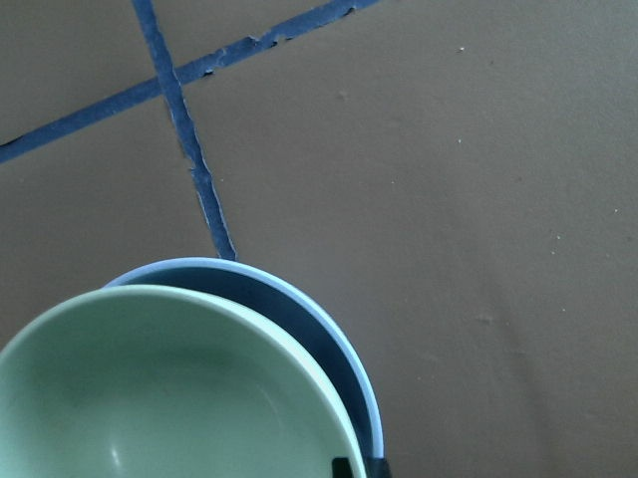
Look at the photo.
Query: Estimate the camera's range to pixel (533, 334). Tell me briefly.
Result: Depth: 8.3 in.
Query: camera to pixel (397, 198) distance pls
Tell me briefly.
Result: 8.7 in or so.
Query: Depth to pixel (382, 360), please. Tell me briefly.
Result: 8.6 in or so.
Query: For this image, determine the depth of pixel (220, 310). Tell me briefly.
Result: Looks like 7.0 in.
Query: Give me the depth of pixel (534, 204). Tell me briefly.
Result: That's 8.3 in.
Query: Checking: how far is pixel (112, 421) from my camera right now? Tell me briefly.
Result: Somewhere near 7.5 in.
Query: Give the depth of pixel (313, 400) relative to the camera. Tell me briefly.
Result: 7.1 in.
